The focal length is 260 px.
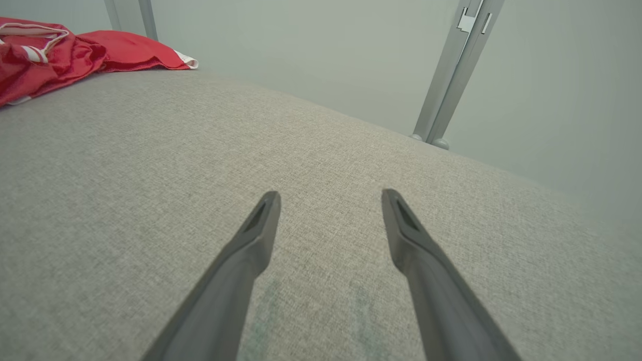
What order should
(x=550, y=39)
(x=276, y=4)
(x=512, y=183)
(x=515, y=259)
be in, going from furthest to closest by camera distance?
(x=276, y=4) → (x=550, y=39) → (x=512, y=183) → (x=515, y=259)

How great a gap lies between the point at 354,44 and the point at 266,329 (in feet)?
1.903

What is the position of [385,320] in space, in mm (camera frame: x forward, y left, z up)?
(124, -32, -69)

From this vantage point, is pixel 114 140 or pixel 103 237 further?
pixel 114 140

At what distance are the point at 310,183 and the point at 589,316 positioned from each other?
19.1 centimetres

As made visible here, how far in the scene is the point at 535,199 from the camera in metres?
0.231

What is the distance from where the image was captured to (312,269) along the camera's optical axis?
141 mm

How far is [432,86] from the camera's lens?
0.523m

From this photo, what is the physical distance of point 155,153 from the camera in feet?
0.667

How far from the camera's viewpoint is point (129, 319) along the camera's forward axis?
112mm

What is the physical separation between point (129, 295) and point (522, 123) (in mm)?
629

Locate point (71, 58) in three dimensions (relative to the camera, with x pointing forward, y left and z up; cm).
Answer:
(32.2, 33.3, 16.3)

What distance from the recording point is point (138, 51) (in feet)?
1.192

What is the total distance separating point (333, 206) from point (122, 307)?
12.7 cm

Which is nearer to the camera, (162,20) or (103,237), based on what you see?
(103,237)

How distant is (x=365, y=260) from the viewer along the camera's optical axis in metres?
0.149

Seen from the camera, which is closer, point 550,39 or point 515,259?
point 515,259

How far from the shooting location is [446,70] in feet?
1.628

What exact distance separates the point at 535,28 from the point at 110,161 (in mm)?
614

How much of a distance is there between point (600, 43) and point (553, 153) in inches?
7.80

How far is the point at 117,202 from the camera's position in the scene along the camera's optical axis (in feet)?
0.529

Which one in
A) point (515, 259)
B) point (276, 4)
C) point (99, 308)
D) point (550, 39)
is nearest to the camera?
point (99, 308)

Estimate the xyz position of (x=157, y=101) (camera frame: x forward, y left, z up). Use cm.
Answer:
(27.7, 17.9, 8.8)
